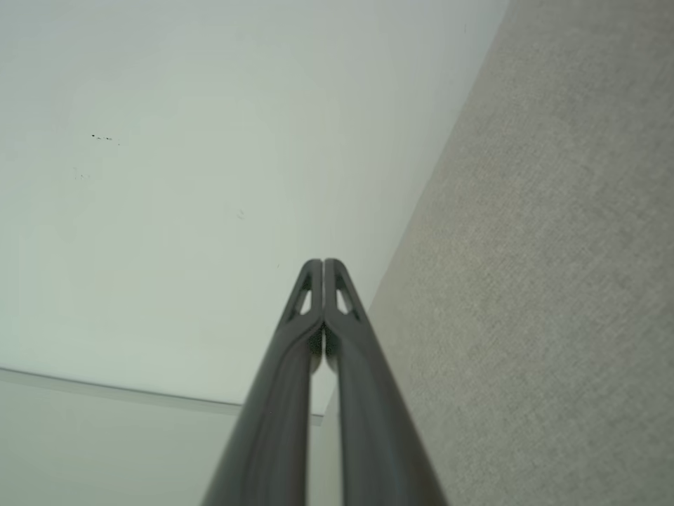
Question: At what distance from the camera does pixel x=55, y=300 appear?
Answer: 0.707m.

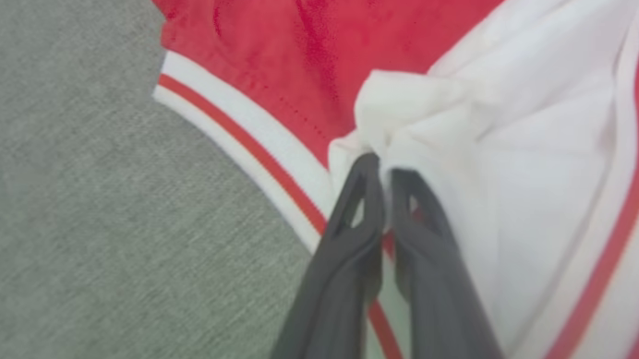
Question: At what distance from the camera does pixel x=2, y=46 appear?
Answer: 0.196m.

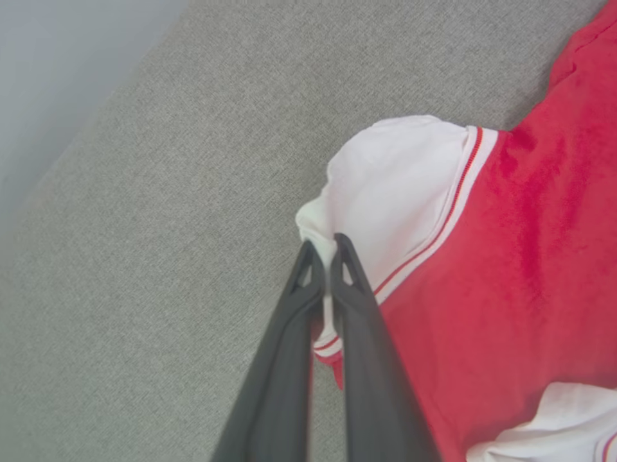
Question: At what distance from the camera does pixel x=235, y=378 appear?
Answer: 0.217m.

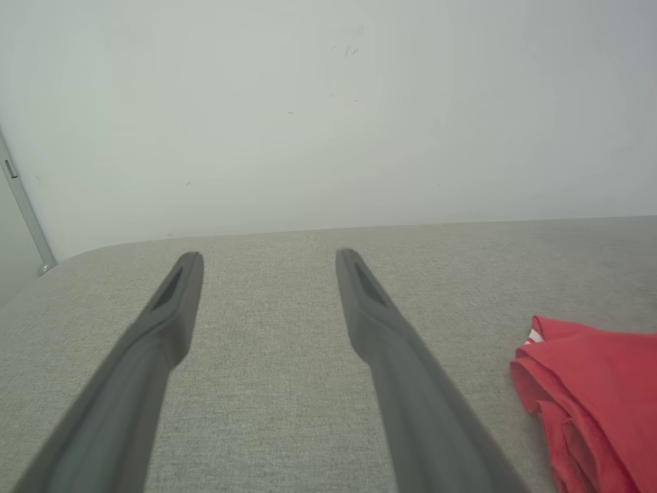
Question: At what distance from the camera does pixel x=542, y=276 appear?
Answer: 0.384m.

